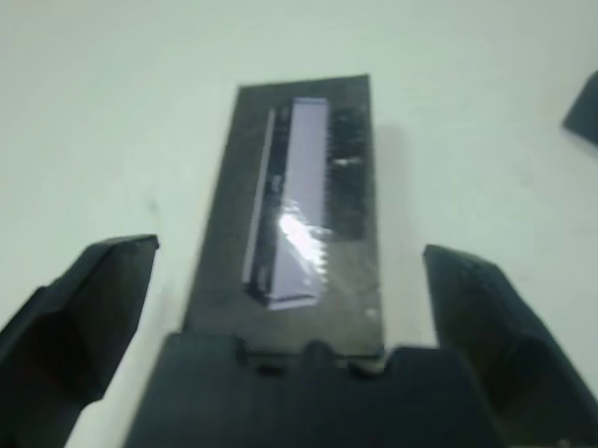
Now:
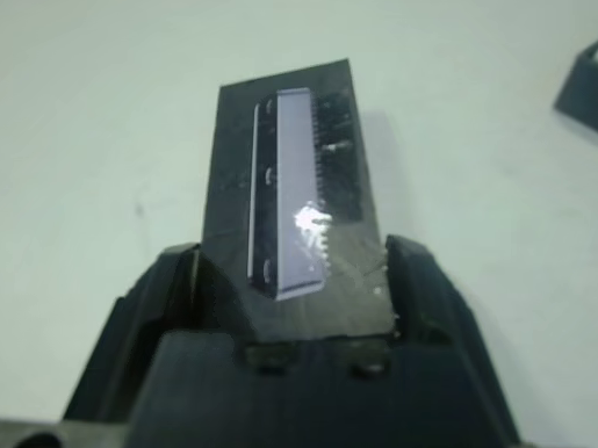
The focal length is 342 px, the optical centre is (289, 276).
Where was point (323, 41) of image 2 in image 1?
[336, 48]
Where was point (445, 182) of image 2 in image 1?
[460, 193]
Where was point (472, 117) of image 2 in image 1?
[484, 131]
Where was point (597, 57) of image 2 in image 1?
out of view
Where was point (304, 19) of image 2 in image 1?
[316, 25]
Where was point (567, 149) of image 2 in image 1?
[575, 166]
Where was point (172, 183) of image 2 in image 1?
[184, 182]
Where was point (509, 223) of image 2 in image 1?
[522, 235]
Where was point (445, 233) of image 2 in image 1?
[461, 242]
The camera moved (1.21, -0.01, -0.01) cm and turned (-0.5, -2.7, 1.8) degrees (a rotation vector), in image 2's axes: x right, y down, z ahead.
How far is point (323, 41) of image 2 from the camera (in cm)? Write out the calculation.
In image 1: (336, 48)
Lens distortion: small
Corrected for the turn = (336, 48) rotated by (0.5, 2.7, -1.8) degrees = (346, 40)
Shift in x = 346 - 323 = 23 px
Pixels from centre = 346 - 289 = 57 px
Depth = (focal length × move right - pixels from centre × move ahead) / shift = (342 × 1.21 - 57 × (-0.01)) / 23 = (413.82 - (-0.57)) / 23 = 414.39 / 23 = 18.0 cm
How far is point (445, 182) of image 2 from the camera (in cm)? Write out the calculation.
In image 1: (460, 193)
Lens distortion: small
Corrected for the turn = (460, 193) rotated by (0.5, 2.7, -1.8) degrees = (478, 182)
Shift in x = 478 - 445 = 33 px
Pixels from centre = 478 - 289 = 189 px
Depth = (focal length × move right - pixels from centre × move ahead) / shift = (342 × 1.21 - 189 × (-0.01)) / 33 = (413.82 - (-1.89)) / 33 = 415.71 / 33 = 12.6 cm
